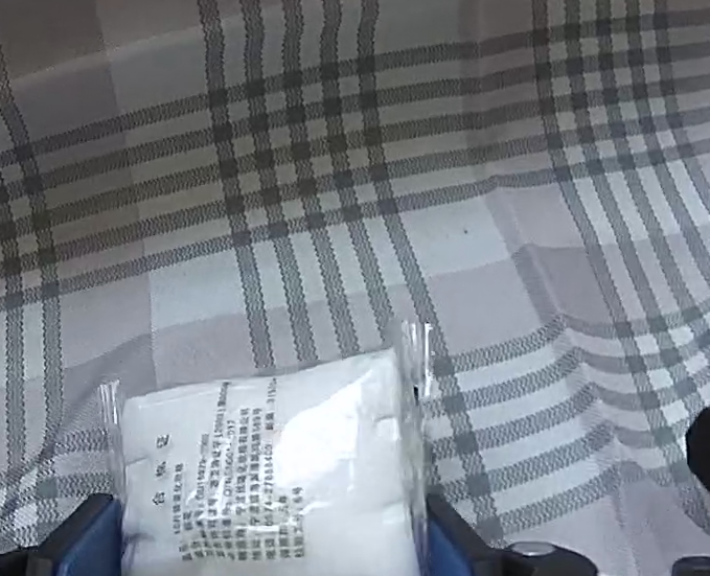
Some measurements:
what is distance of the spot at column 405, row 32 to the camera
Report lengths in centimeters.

It's roughly 21.1 cm from the lens.

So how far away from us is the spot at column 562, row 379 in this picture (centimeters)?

18.7 cm from the camera.

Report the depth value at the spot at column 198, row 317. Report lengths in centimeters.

Around 20.0 cm.

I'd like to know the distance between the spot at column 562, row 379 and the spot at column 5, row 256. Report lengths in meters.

They're about 0.155 m apart.

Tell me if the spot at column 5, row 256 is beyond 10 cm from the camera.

yes

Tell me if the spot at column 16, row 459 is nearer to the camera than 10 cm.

no

